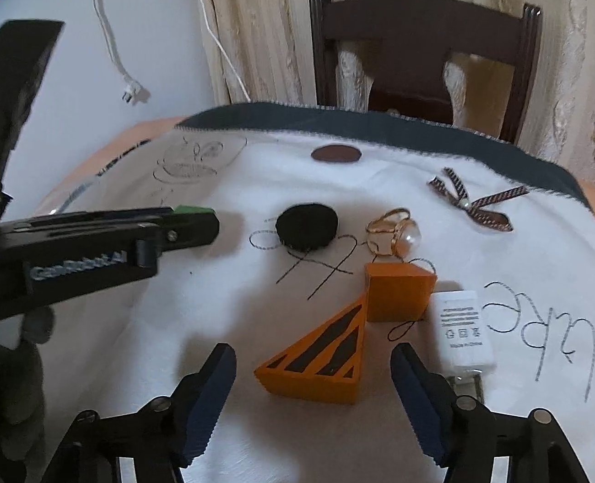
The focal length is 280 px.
1. For the surface at (529, 245) and the surface at (334, 404), how much farther from the camera is the first in cm? Format: JSON
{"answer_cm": 4.5}
2. For the white cloth near (231, 317) and the orange striped wedge near (318, 361), how much farther from the camera is the first in cm? Format: JSON
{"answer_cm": 5.6}
3. For the surface at (277, 118) and the surface at (446, 176), how much farther from the camera is the first in cm? Format: JSON
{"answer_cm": 14.1}
4. For the surface at (107, 377) and the surface at (320, 410), how much farther from the camera is the first in cm? Format: JSON
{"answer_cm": 2.1}
5. Let me check the distance from the orange striped wedge near (318, 361) to the white cloth near (231, 317). Give it in cm. Format: JSON
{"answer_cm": 7.1}
